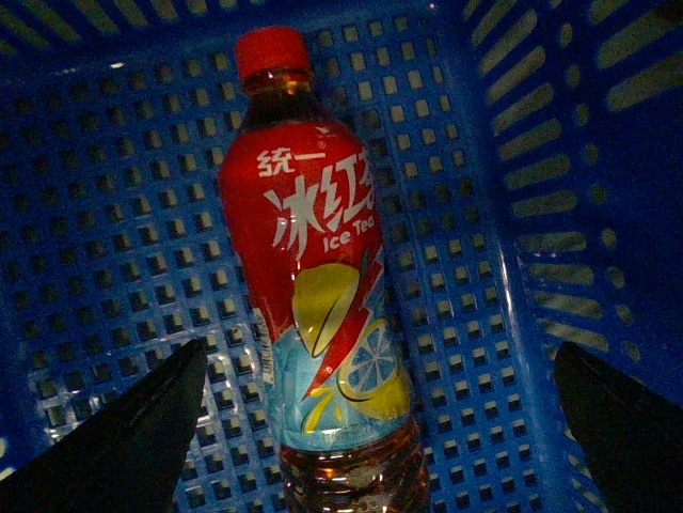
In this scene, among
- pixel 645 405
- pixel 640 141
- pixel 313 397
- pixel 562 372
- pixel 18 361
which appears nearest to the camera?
pixel 645 405

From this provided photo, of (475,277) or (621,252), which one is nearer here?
(621,252)

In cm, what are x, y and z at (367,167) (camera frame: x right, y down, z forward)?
(1.0, -3.6, 16.3)

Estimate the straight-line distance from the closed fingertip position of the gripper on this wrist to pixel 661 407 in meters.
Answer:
0.055

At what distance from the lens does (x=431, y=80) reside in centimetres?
21.5

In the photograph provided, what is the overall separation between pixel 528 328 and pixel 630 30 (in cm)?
14.4

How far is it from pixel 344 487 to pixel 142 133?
0.181 meters

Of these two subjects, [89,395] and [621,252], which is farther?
[89,395]

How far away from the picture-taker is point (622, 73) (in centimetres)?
12.7

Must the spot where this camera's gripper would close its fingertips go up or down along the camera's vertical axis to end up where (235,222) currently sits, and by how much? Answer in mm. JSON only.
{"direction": "up", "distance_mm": 37}

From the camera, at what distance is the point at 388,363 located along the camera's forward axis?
0.169m

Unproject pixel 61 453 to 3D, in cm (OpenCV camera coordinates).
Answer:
(-4.3, 3.0, 6.5)

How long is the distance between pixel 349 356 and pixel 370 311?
0.019 metres

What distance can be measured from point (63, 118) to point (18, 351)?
4.47 inches

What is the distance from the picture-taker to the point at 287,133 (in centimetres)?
14.9

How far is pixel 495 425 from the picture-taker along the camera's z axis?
229mm

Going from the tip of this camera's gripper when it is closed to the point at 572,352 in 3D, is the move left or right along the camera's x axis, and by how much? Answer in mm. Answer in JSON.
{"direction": "right", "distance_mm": 44}

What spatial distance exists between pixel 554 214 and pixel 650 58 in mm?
75

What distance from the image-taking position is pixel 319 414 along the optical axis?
158 millimetres

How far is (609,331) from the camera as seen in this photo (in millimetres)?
168

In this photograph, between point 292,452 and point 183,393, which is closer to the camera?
point 183,393

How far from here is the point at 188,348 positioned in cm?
9.2

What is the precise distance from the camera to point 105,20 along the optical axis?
179 mm

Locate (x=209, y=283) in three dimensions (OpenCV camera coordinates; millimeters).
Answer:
(-65, 11, 210)

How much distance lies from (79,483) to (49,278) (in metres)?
0.177

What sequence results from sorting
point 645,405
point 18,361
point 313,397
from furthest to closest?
point 18,361
point 313,397
point 645,405

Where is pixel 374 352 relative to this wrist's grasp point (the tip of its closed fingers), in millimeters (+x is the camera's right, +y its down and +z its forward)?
(5, 13, 64)
